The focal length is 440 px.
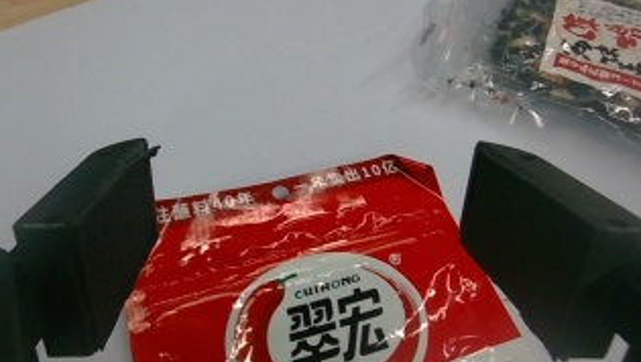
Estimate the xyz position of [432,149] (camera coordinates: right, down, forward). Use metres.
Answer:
(0.061, -0.017, 0.252)

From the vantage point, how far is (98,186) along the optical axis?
0.08 metres

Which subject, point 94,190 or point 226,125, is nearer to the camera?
point 94,190

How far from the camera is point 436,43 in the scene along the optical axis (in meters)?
0.29

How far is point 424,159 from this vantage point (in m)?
0.25

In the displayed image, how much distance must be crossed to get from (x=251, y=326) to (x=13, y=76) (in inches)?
8.12

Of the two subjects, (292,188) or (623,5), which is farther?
(623,5)

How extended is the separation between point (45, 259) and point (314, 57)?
23.9 centimetres

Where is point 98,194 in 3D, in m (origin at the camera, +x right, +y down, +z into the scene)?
(-0.040, 0.002, 0.077)

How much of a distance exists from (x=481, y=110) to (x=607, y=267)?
0.21 metres

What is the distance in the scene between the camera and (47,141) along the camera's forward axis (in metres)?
0.22

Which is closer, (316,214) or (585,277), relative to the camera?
(585,277)

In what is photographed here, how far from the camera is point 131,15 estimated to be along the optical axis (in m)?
0.29

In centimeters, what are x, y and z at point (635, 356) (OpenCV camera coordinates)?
(4.9, 2.8, 7.3)

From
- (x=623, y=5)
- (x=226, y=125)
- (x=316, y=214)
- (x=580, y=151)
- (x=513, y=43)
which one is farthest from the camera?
(x=623, y=5)

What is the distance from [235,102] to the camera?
25.4cm

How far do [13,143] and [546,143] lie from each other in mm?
294

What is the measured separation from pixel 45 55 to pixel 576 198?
0.945 ft

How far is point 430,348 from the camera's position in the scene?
0.18m

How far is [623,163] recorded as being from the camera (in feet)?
0.86

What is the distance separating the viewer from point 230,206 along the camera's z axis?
203 mm

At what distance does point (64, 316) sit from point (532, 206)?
0.292ft

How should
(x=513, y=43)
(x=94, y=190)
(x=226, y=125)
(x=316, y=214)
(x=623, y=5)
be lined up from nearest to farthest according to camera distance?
1. (x=94, y=190)
2. (x=316, y=214)
3. (x=226, y=125)
4. (x=513, y=43)
5. (x=623, y=5)
